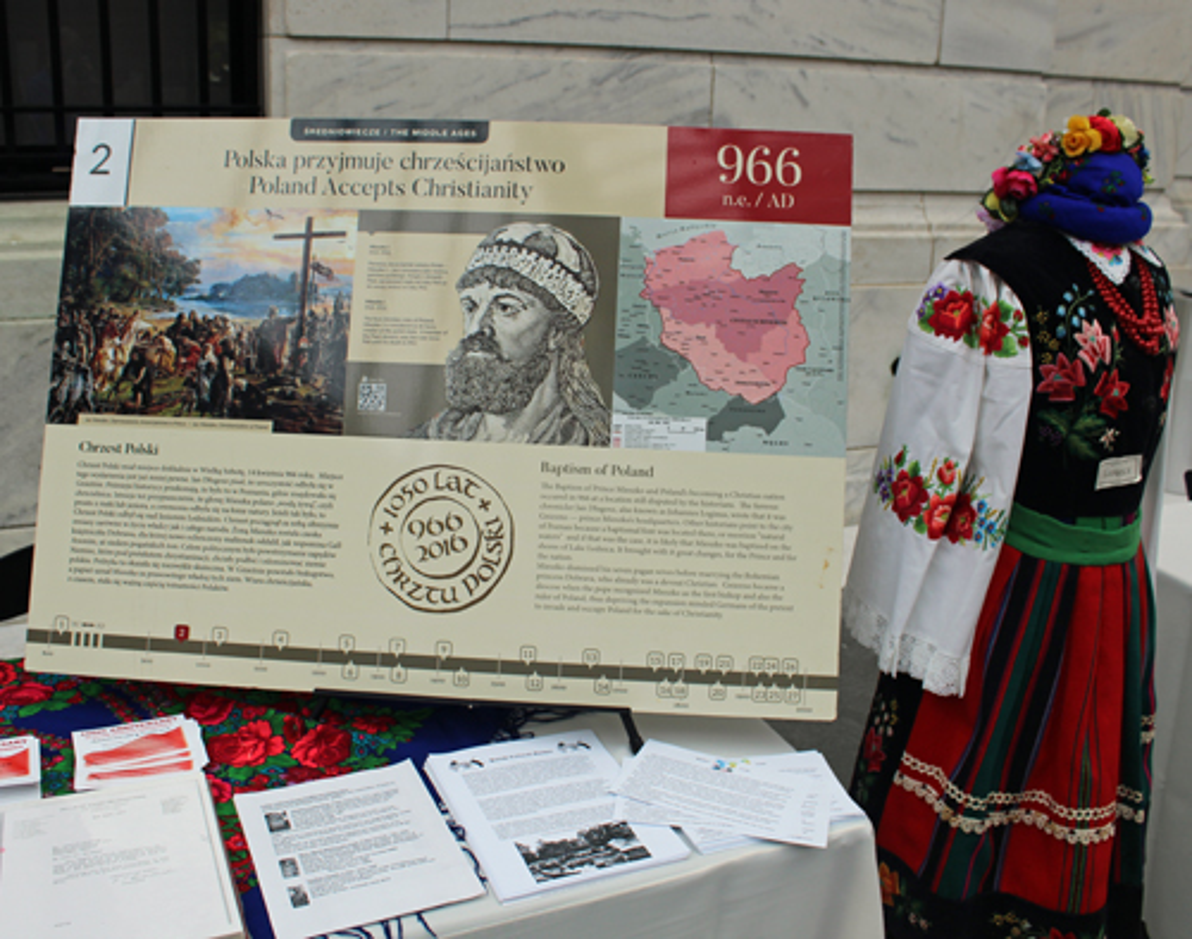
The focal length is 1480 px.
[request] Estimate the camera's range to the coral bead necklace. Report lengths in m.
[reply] 1.95 meters
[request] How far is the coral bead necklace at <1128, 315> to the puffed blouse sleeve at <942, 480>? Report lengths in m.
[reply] 0.33 meters
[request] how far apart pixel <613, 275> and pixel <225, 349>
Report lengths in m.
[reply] 0.46 meters
